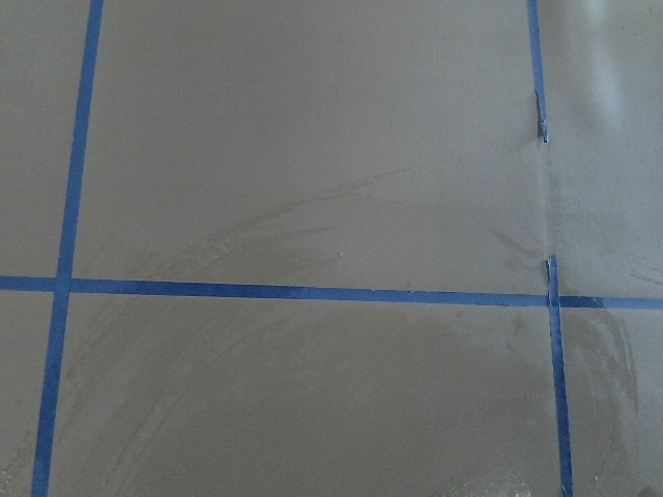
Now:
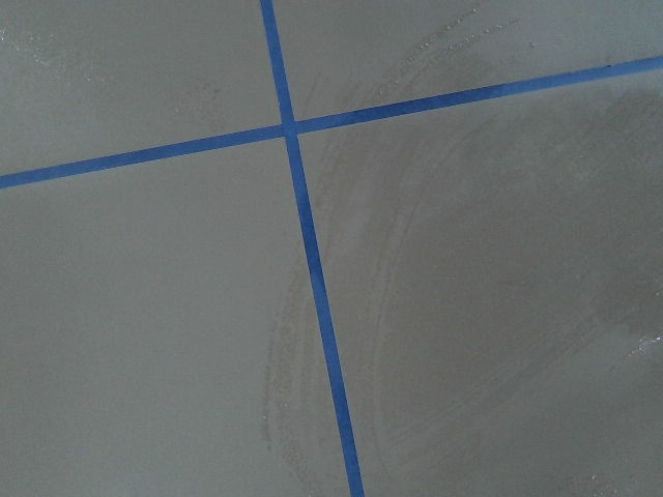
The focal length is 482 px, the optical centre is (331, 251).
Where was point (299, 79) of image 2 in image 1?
[90, 234]
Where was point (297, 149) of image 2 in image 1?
[65, 309]
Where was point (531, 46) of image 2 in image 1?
[339, 255]
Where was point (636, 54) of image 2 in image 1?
[436, 285]
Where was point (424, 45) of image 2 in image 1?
[233, 230]
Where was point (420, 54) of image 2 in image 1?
[226, 238]
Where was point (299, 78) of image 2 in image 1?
[91, 233]
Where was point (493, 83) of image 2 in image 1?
[293, 284]
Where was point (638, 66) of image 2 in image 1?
[436, 298]
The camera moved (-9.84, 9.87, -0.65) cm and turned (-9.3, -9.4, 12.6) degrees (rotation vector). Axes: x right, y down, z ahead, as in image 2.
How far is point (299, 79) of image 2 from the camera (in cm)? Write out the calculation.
Same point in image 1: (90, 234)
Lens distortion: small
Corrected for the turn = (90, 234) rotated by (9.3, 9.4, -12.6) degrees = (173, 201)
Parallax in x = 173 - 299 = -126 px
Pixels from centre = 173 - 331 = -158 px
Depth = (focal length × move right - pixels from centre × move ahead) / parallax = (482 × (-9.84) - (-158) × (-0.65)) / (-126) = (-4742.88 - 102.7) / (-126) = -4845.58 / (-126) = 38.5 cm
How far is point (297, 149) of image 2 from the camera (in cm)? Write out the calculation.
Same point in image 1: (65, 309)
Lens distortion: small
Corrected for the turn = (65, 309) rotated by (9.3, 9.4, -12.6) degrees = (172, 273)
Parallax in x = 172 - 297 = -125 px
Pixels from centre = 172 - 331 = -159 px
Depth = (focal length × move right - pixels from centre × move ahead) / parallax = (482 × (-9.84) - (-159) × (-0.65)) / (-125) = (-4742.88 - 103.35) / (-125) = -4846.23 / (-125) = 38.8 cm
